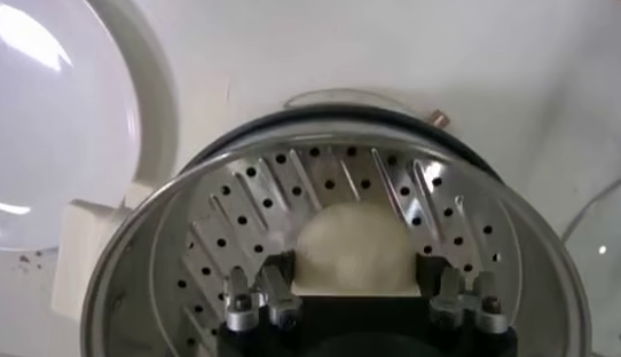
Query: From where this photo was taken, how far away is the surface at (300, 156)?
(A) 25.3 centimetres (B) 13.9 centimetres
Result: A
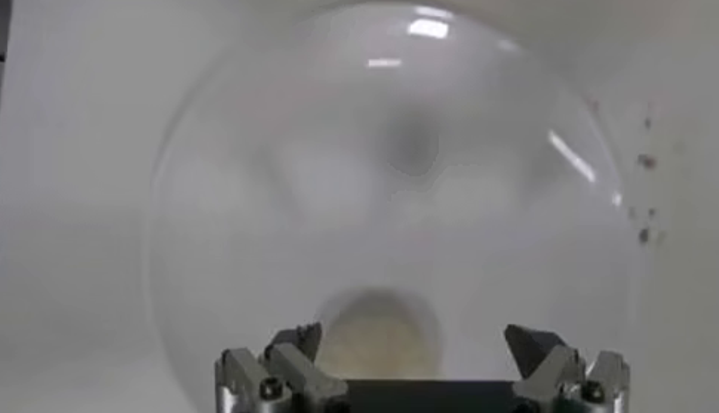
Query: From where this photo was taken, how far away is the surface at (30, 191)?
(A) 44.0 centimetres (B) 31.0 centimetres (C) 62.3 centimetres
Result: B
